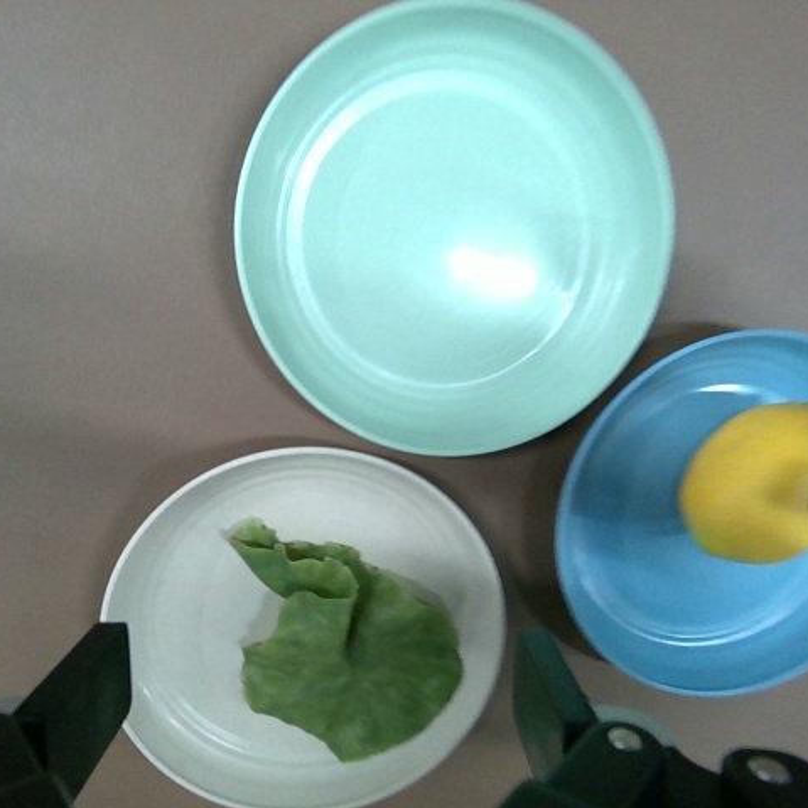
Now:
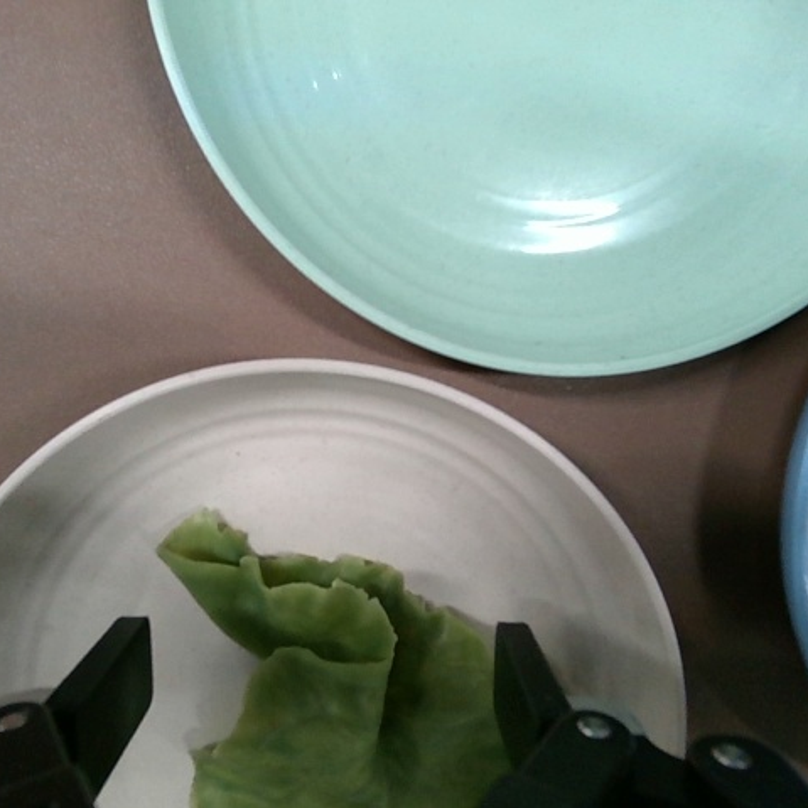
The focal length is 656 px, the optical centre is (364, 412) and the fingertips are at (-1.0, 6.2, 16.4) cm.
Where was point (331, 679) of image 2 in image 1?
[323, 607]
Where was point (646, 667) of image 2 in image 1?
[487, 599]
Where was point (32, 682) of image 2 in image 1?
[154, 610]
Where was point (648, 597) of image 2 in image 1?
[486, 564]
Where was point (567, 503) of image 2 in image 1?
[446, 518]
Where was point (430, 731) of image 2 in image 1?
[374, 634]
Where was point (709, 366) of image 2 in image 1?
[525, 448]
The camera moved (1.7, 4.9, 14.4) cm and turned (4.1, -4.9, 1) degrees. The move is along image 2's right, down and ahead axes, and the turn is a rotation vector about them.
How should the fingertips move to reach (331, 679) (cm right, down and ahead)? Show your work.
Same point in image 1: (323, 607)
Lens distortion: small
Corrected for the turn = (323, 607) rotated by (-4.1, 4.9, -1) degrees = (383, 659)
Parallax in x = 383 − 331 = 52 px
Pixels from centre = 383 − 364 = 19 px
Depth = (focal length × move right − pixels from centre × move ahead) / parallax = (656 × 1.7 − 19 × 14.4) / 52 = (1115.2 − 273.6) / 52 = 841.6 / 52 = 16.2 cm
Right of the camera = (x − centre x) × depth / focal length = (331 − 364) × 16.2 / 656 = -0.8 cm
Down from the camera = (y − centre y) × depth / focal length = (679 − 412) × 16.2 / 656 = 6.6 cm
Offset = (right, down, depth) − fingertips = (-0.8, 6.6, 16.2) − (-1.0, 6.2, 16.4) = (0.2, 0.4, -0.2) cm
Between the fingers? yes
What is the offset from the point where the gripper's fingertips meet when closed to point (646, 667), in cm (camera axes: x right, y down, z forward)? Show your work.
Same point in image 1: (487, 599)
Lens distortion: small
Corrected for the turn = (487, 599) rotated by (-4.1, 4.9, -1) degrees = (554, 653)
Parallax in x = 554 − 646 = -92 px
Pixels from centre = 554 − 364 = 190 px
Depth = (focal length × move right − pixels from centre × move ahead) / parallax = (656 × 1.7 − 190 × 14.4) / (-92) = (1115.2 − 2736) / (-92) = -1620.8 / (-92) = 17.6 cm
Right of the camera = (x − centre x) × depth / focal length = (646 − 364) × 17.6 / 656 = 7.6 cm
Down from the camera = (y − centre y) × depth / focal length = (667 − 412) × 17.6 / 656 = 6.8 cm
Offset = (right, down, depth) − fingertips = (7.6, 6.8, 17.6) − (-1.0, 6.2, 16.4) = (8.6, 0.6, 1.2) cm
Between the fingers? no
